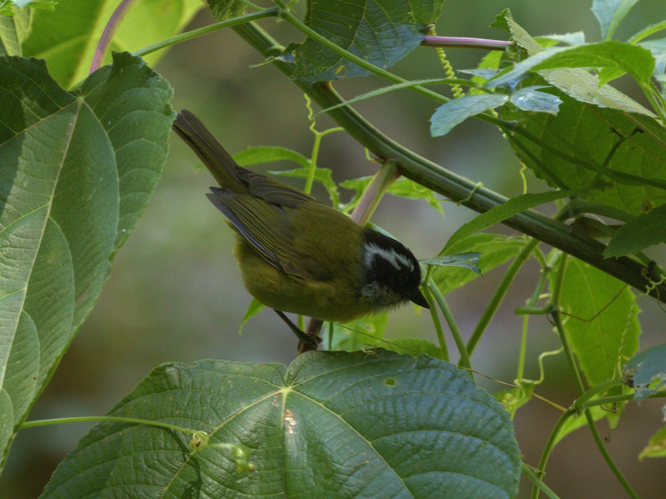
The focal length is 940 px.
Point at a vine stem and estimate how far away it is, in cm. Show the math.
Pixel: (106, 418)
Opposite edges: (22, 422), (199, 430)
Apparent size = √((199 - 22)² + (430 - 422)²) = 177 px
Actual size ≈ 8.1 cm
Depth = focal length × actual size / apparent size = 940 × 8.1 / 177 = 43.0 cm
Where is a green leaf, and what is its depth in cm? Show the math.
Pixel: (584, 60)
Opposite edges: (485, 83), (653, 57)
Apparent size = √((653 - 485)² + (83 - 57)²) = 170 px
Actual size ≈ 7.2 cm
Depth = focal length × actual size / apparent size = 940 × 7.2 / 170 = 39.8 cm
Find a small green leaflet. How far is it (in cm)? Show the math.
Pixel: (507, 212)
Opposite edges: (442, 250), (585, 189)
Apparent size = √((585 - 442)² + (250 - 189)²) = 155 px
Actual size ≈ 7.4 cm
Depth = focal length × actual size / apparent size = 940 × 7.4 / 155 = 44.9 cm
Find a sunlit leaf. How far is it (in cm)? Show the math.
Pixel: (599, 319)
Opposite edges: (583, 262), (612, 376)
Apparent size = √((612 - 583)² + (376 - 262)²) = 118 px
Actual size ≈ 7.4 cm
Depth = focal length × actual size / apparent size = 940 × 7.4 / 118 = 58.9 cm
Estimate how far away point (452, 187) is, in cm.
50.2
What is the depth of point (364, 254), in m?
0.710
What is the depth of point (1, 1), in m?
0.458
